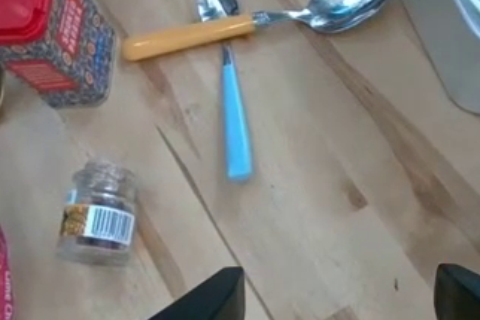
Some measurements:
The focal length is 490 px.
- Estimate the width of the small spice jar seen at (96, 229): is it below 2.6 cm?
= nope
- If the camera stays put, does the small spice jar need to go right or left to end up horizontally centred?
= right
